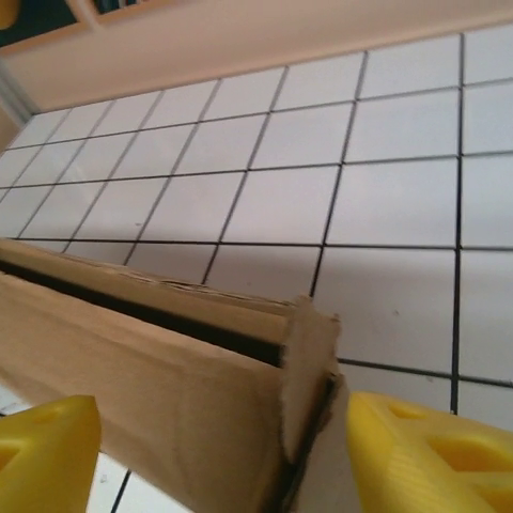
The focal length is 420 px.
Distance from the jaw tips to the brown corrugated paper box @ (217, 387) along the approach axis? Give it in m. The brown corrugated paper box @ (217, 387) is 0.036 meters ahead.
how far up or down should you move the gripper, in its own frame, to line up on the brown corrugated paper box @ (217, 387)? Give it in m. For the arm to point straight at the brown corrugated paper box @ (217, 387), its up/down shift in the gripper's own frame is 0.025 meters down.
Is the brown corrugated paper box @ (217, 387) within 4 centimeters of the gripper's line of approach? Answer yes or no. yes
